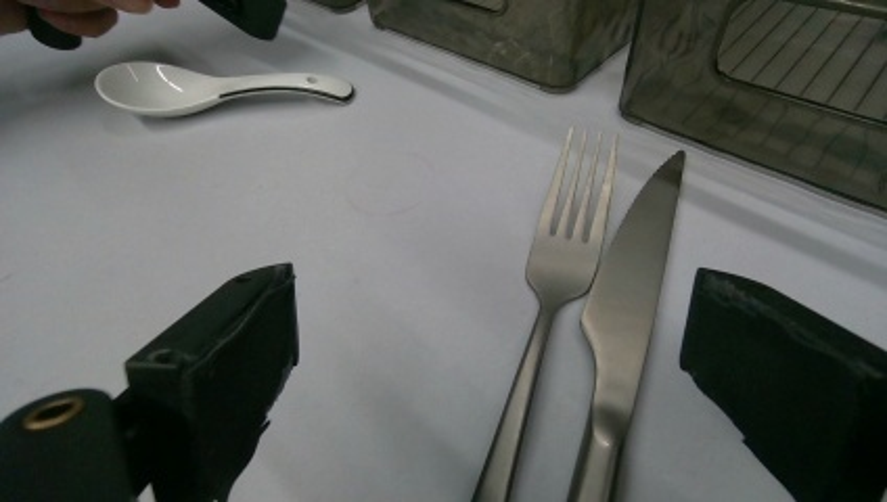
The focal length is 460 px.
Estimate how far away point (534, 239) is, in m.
0.17
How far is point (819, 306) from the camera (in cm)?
13.7
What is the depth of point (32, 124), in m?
0.27
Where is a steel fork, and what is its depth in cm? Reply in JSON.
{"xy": [567, 241], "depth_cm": 16.3}
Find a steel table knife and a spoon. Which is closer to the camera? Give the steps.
Steel table knife: pixel (624, 298), depth ≈ 14.6 cm
Spoon: pixel (155, 88), depth ≈ 24.6 cm
Compare the depths: 14.6 < 24.6
Answer: steel table knife
